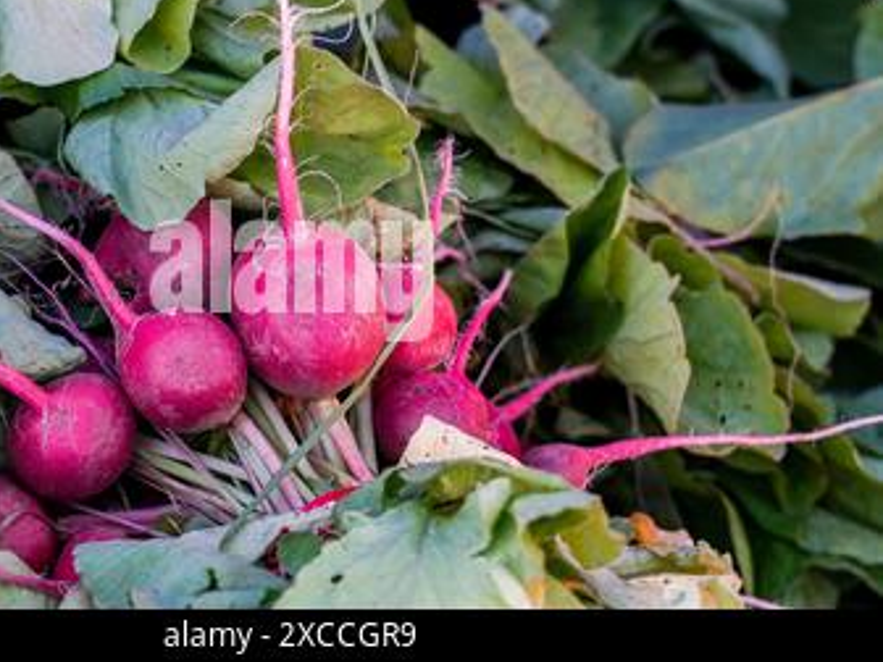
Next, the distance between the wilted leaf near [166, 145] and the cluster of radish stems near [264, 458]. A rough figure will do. around 8 cm
